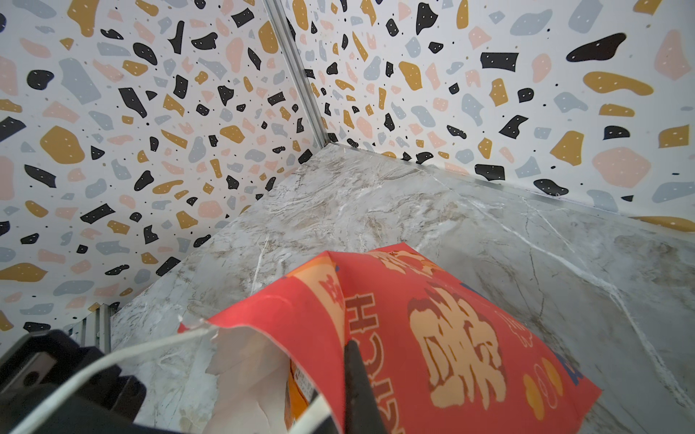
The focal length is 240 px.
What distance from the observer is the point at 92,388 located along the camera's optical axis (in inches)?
5.44

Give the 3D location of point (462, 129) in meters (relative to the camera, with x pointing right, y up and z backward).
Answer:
(0.239, 0.159, -0.486)

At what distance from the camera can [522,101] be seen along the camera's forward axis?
386mm

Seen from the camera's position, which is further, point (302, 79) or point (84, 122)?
point (302, 79)

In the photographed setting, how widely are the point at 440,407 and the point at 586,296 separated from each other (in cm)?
33.1

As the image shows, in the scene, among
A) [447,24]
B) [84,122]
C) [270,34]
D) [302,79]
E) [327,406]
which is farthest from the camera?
[302,79]

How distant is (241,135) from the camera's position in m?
0.686

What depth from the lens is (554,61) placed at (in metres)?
0.333

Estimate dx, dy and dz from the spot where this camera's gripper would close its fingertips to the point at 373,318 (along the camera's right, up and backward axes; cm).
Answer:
(1.5, 0.7, -1.3)

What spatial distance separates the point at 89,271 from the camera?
559 mm

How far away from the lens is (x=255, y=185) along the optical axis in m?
0.753

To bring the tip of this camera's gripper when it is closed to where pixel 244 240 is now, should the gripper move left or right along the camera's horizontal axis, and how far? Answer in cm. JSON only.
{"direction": "left", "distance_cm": 23.6}

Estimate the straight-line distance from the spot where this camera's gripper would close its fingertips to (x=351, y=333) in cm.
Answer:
0.9

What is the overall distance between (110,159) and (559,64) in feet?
2.701

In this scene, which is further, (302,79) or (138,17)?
(302,79)

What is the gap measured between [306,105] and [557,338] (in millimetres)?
760

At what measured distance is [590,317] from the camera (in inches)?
11.35

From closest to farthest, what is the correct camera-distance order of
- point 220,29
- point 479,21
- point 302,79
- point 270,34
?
1. point 479,21
2. point 220,29
3. point 270,34
4. point 302,79

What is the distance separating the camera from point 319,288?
0.305ft

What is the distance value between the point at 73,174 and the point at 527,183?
895 millimetres

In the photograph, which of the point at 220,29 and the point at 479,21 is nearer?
the point at 479,21

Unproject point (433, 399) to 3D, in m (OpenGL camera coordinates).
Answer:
(0.038, -0.073, -0.103)

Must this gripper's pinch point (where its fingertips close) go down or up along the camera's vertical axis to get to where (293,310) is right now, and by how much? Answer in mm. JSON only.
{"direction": "up", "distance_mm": 21}

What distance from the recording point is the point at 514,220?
1.334ft

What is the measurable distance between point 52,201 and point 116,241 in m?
0.128

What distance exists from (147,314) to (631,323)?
78.7 cm

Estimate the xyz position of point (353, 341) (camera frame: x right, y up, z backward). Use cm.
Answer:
(0.4, -4.4, -9.1)
